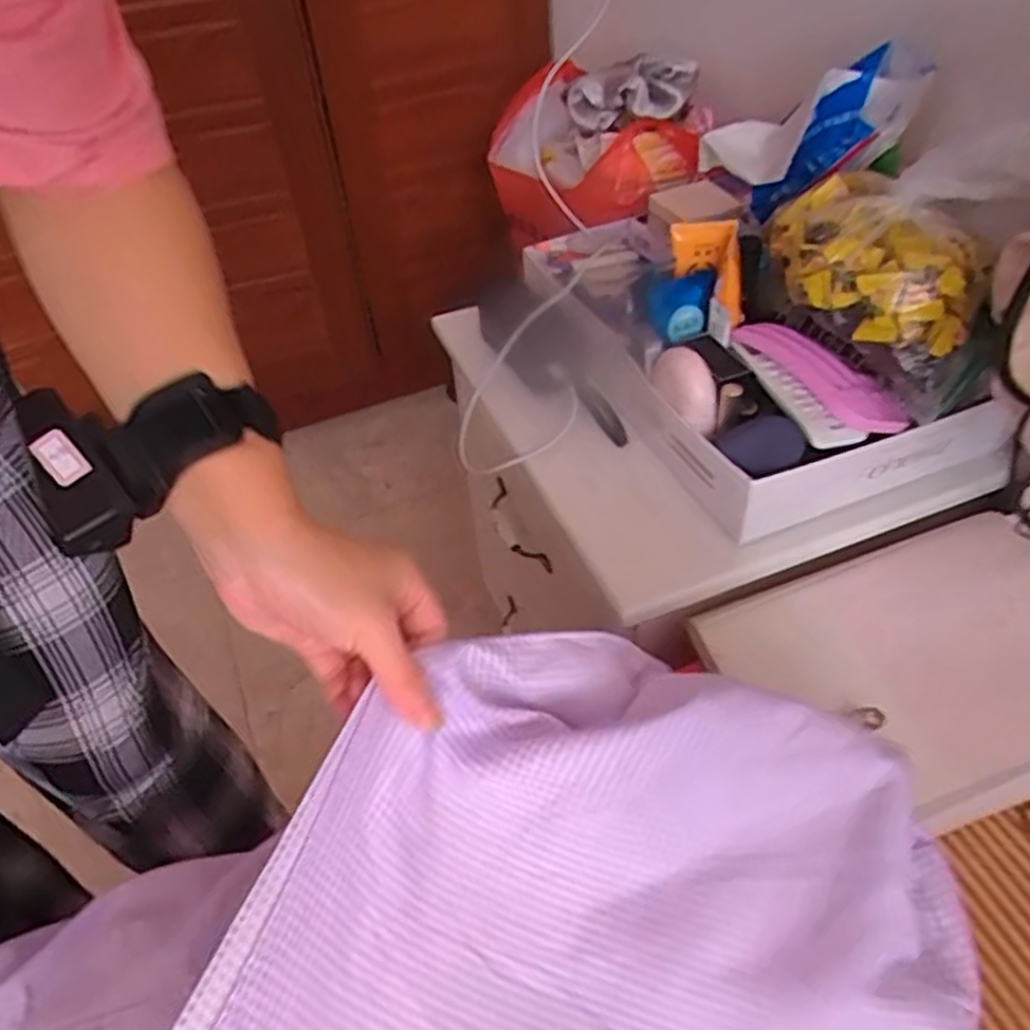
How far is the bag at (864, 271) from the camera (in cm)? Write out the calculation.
Opposite edges: (777, 210), (967, 335)
Actual span ≈ 16.5 cm
Apparent span = √((967 − 777)² + (335 − 210)²) = 227 px
Focal length ≈ 790 px
Distance from the camera = focal length × actual span / apparent span = 790 × 16.5 / 227 = 57.4 cm
